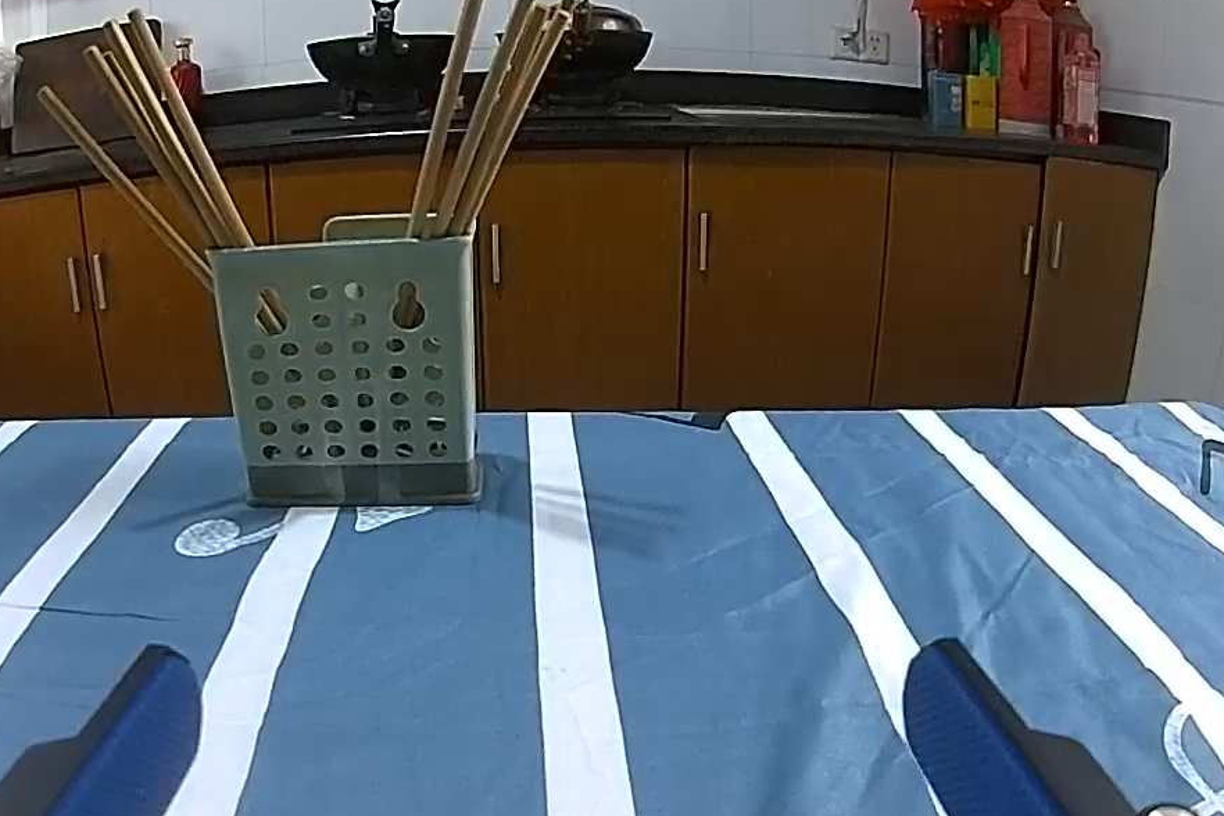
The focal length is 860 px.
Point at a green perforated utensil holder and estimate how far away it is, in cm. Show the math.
Pixel: (353, 405)
Opposite edges: (339, 216), (349, 505)
Size in pixels = √((349 − 339)² + (505 − 216)²) = 289 px
Actual size ≈ 15.9 cm
Distance from the camera = focal length × actual size ÷ size in pixels = 860 × 15.9 ÷ 289 = 47.3 cm
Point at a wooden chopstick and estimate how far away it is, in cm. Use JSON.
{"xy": [523, 4], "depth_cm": 32.7}
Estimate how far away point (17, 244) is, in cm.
142.2
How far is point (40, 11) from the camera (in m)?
1.750
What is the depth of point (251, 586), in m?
0.377
